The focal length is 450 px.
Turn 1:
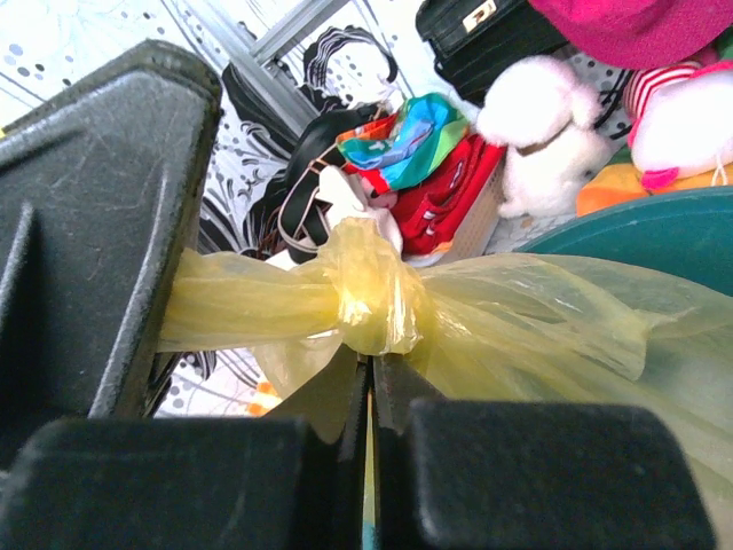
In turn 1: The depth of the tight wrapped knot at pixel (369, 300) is 12.3 cm.
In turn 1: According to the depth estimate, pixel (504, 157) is 64.3 cm from the camera.
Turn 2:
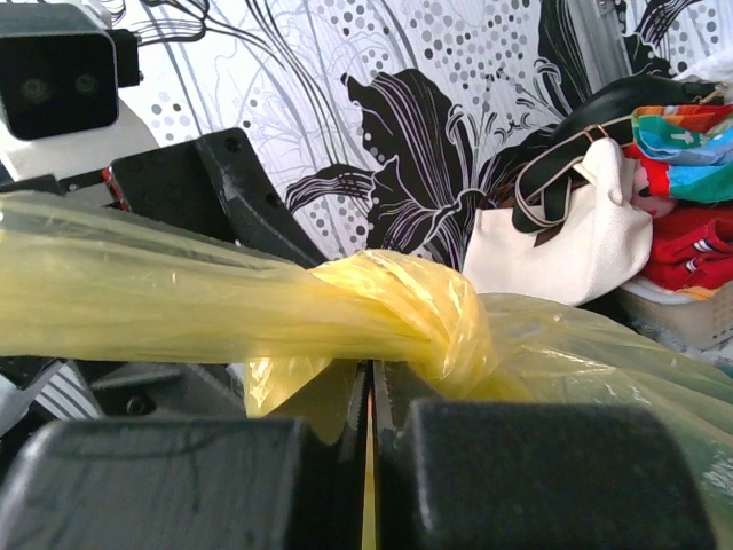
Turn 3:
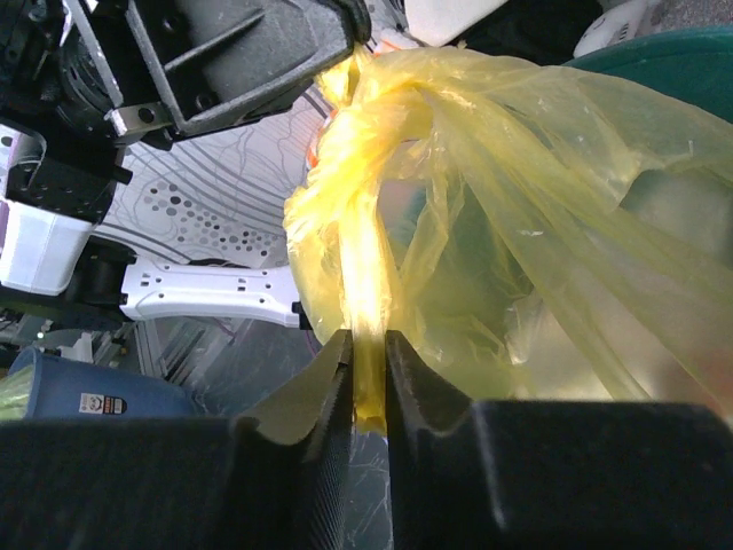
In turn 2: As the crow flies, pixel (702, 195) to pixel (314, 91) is 50.9 cm.
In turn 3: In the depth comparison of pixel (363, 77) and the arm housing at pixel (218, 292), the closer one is pixel (363, 77).
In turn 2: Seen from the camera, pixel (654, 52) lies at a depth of 65.8 cm.
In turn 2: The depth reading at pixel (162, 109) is 58.7 cm.
